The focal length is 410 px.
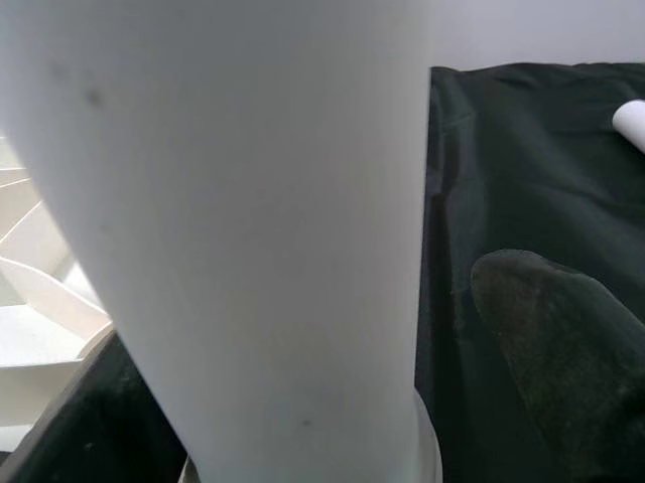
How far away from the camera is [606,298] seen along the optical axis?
0.073m

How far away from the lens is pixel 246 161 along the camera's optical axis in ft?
0.174

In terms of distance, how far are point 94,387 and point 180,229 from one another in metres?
0.028

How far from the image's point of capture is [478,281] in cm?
9.1

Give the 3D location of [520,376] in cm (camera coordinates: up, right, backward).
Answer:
(-2.7, 3.7, -7.7)

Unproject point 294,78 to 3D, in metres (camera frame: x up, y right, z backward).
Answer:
(0.019, -0.003, -0.050)

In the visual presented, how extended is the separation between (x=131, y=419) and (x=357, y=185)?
0.049 metres

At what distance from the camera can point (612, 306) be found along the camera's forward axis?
0.228ft

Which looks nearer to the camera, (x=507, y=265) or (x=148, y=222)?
(x=148, y=222)

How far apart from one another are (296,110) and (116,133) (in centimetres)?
2.2

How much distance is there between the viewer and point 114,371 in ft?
0.202

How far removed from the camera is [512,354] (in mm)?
81

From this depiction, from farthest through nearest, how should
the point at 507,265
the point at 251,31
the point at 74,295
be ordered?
the point at 74,295
the point at 507,265
the point at 251,31

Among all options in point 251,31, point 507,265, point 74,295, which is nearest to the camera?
point 251,31

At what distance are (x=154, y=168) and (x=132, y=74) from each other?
0.036 ft

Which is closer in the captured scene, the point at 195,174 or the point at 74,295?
the point at 195,174

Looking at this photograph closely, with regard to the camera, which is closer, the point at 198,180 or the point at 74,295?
the point at 198,180

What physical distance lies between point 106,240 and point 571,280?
8.1 cm

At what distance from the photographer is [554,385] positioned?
66 millimetres

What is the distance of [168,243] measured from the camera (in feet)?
0.180

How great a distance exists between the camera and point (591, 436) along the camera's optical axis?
0.062 metres

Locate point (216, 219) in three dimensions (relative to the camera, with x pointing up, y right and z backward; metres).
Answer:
(0.002, -0.014, -0.055)
